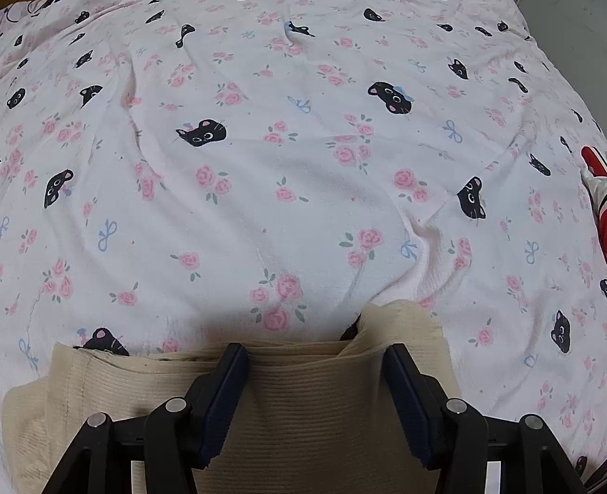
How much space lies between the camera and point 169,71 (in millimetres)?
192

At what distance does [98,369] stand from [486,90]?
393 millimetres

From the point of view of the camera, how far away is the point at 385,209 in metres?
0.142

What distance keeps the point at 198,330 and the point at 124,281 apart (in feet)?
0.159

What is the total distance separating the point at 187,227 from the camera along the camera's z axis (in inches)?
5.31

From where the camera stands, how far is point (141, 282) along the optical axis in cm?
12.3

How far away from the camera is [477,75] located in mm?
241

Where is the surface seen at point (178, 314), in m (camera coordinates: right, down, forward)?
(-0.057, 0.030, 0.118)

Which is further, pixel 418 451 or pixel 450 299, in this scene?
pixel 450 299

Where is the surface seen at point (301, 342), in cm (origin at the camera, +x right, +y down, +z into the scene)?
(-0.1, 4.1, 11.7)

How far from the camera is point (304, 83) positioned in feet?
0.624

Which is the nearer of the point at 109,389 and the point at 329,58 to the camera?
the point at 109,389

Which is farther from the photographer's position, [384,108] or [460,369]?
[384,108]

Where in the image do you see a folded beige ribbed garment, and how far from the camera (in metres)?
[307,409], 0.094 metres

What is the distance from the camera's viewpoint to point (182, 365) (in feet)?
0.328

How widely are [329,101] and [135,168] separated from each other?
135mm

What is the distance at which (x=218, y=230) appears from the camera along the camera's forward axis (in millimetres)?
135

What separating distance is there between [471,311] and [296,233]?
99 millimetres
